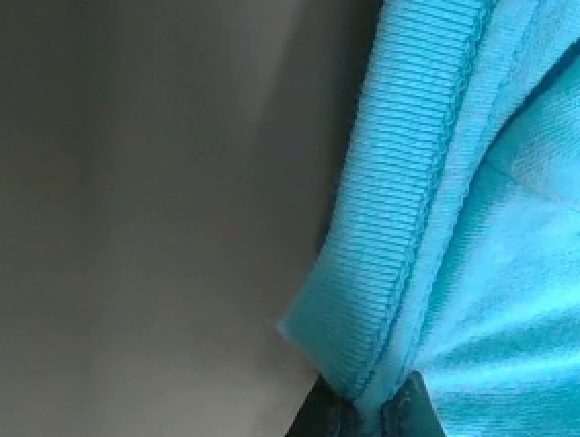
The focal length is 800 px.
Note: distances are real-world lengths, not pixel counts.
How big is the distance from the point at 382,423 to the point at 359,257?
0.084 feet

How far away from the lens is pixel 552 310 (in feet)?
0.44

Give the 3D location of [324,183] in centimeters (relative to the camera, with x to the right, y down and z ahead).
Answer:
(0.6, -0.5, 12.8)

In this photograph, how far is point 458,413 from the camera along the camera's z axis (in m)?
0.15

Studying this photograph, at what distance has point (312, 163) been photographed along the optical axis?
12.5cm

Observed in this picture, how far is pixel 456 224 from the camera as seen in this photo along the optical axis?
12.2 cm

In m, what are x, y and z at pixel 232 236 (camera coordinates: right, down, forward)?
(-0.009, 0.003, 0.133)

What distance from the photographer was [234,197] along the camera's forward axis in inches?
5.06

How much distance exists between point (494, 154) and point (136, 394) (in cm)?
8.1

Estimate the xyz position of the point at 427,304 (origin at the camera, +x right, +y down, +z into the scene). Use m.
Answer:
(0.022, 0.014, 0.128)

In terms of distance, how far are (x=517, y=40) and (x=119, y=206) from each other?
0.07 meters

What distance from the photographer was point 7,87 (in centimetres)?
11.7

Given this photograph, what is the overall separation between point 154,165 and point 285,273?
29 mm

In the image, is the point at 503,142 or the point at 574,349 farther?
the point at 574,349

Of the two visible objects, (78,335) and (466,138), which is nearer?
(466,138)

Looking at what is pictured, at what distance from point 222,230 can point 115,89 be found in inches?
1.12

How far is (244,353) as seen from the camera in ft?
0.48

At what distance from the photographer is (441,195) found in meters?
0.12

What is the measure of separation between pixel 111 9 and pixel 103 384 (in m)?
0.07

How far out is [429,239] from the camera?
0.12 meters
